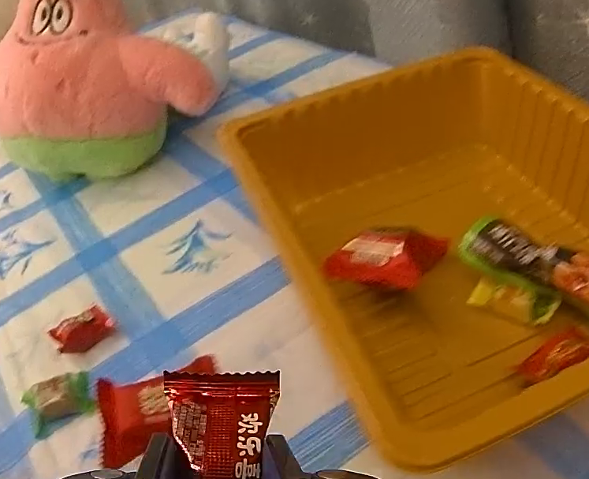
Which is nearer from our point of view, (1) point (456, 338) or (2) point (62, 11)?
(1) point (456, 338)

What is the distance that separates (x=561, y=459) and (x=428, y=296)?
118mm

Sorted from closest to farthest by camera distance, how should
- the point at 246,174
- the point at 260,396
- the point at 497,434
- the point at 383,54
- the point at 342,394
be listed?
the point at 260,396 → the point at 497,434 → the point at 342,394 → the point at 246,174 → the point at 383,54

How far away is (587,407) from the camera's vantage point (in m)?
0.244

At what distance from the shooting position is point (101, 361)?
33.1 cm

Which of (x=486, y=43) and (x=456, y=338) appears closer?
(x=456, y=338)

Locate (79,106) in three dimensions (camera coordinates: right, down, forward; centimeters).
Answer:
(-16.1, -10.5, 42.4)

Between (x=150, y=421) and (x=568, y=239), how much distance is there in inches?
10.23

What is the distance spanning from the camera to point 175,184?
466mm

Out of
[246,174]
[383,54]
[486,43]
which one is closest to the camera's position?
[246,174]

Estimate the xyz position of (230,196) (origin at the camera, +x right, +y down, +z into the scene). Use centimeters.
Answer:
(-4.7, -3.2, 43.6)

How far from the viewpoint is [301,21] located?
0.751 m

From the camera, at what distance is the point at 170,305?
14.04 inches

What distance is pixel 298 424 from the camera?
0.273 metres

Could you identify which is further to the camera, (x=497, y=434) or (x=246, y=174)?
(x=246, y=174)

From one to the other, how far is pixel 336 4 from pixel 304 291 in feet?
1.903

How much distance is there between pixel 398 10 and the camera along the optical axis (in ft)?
1.626

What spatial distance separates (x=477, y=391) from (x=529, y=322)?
0.048 metres

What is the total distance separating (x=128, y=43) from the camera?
0.434 meters

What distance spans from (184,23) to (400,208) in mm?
571

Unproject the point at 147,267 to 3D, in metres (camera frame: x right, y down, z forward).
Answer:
(-0.099, 0.019, 0.390)

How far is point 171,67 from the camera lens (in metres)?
0.432

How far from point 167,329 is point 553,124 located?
273 millimetres
